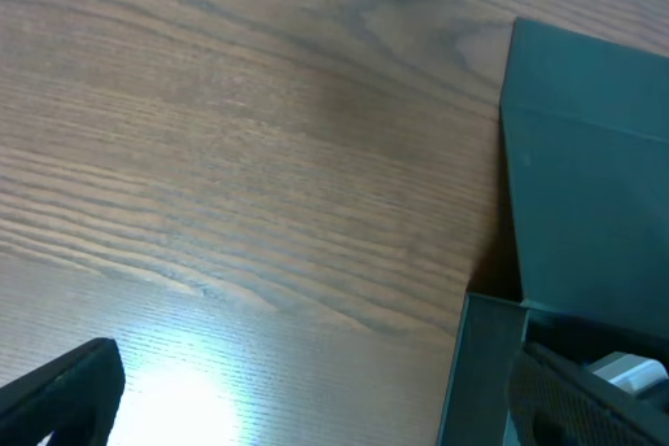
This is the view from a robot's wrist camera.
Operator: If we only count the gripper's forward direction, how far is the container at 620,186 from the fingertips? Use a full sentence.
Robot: For the fingertips to be even with the container at 620,186, the arm must advance 238 mm.
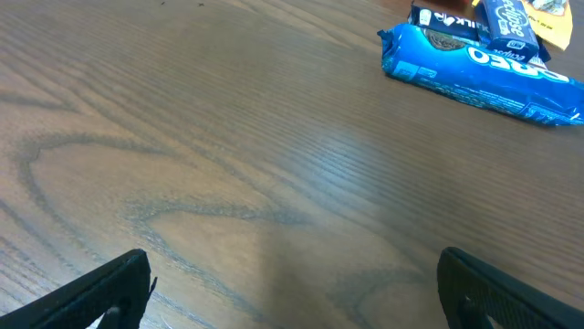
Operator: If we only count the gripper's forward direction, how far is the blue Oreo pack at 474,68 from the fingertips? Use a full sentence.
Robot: For the fingertips to be even with the blue Oreo pack at 474,68, the arm must advance 174 mm.
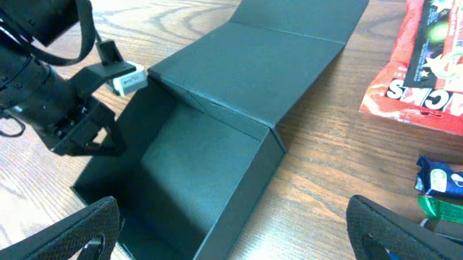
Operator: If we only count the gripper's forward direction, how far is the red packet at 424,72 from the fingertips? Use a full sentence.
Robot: For the fingertips to be even with the red packet at 424,72, the arm must advance 164 mm.
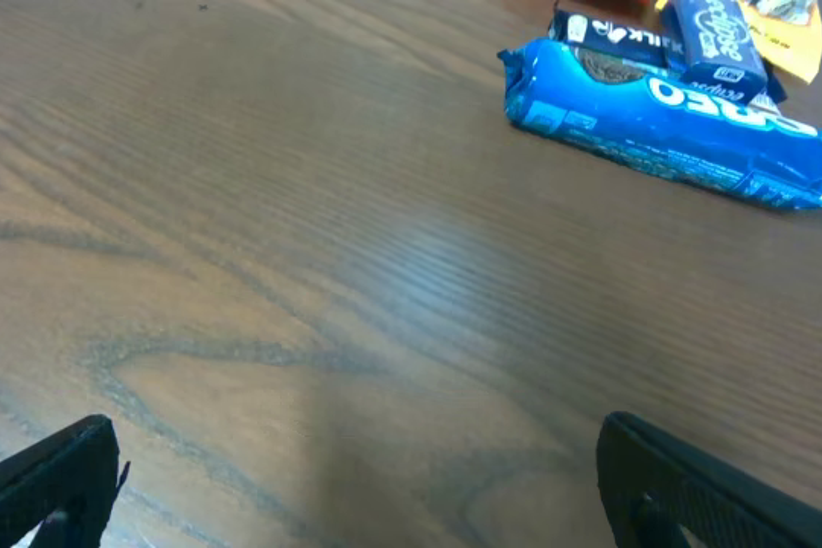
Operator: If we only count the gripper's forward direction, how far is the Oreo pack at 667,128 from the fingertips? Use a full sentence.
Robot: For the fingertips to be even with the Oreo pack at 667,128, the arm must advance 173 mm.
